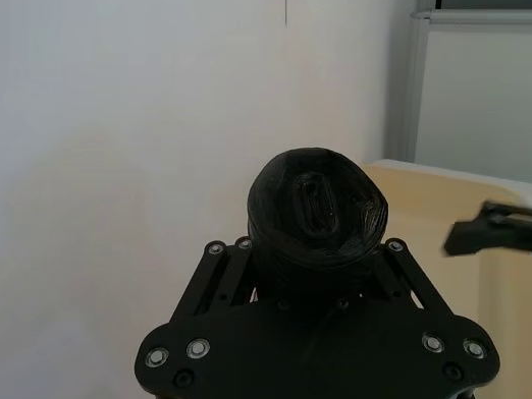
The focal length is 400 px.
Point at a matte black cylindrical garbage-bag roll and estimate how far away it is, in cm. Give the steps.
Position in the image: (317, 211)
Edge pixels: (317, 149), (317, 295)
Size in pixels = 295 - 149 = 146 px
Actual size ≈ 5.0 cm
Depth = focal length × actual size / size in pixels = 400 × 5.0 / 146 = 13.7 cm
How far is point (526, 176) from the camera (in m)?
0.866
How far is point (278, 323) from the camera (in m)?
0.115
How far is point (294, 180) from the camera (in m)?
0.135
